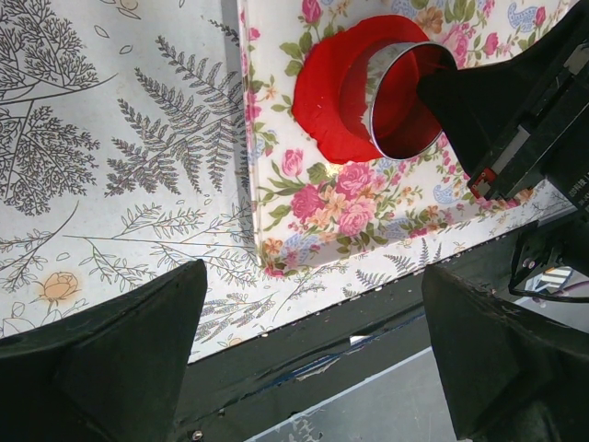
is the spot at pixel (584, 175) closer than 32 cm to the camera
Yes.
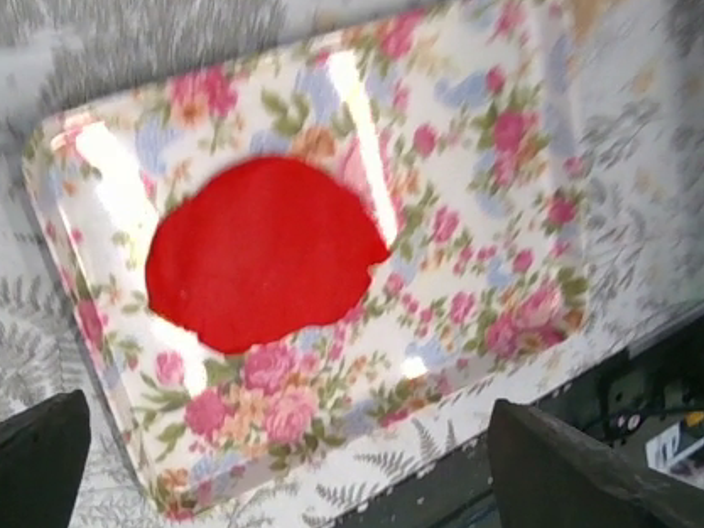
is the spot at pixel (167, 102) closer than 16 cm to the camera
No.
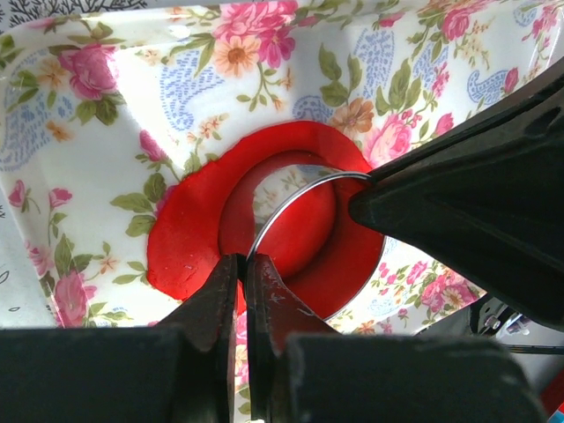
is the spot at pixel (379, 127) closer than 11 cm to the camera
No.
